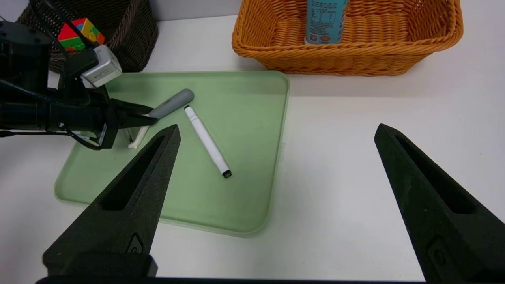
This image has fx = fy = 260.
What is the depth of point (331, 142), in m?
0.37
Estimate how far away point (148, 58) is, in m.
0.55
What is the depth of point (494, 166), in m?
0.30
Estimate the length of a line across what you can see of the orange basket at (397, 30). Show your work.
Physical size ≈ 29.2 cm
Edge pixels: (232, 37), (461, 37)
Size in pixels = 461 - 232 = 229 px
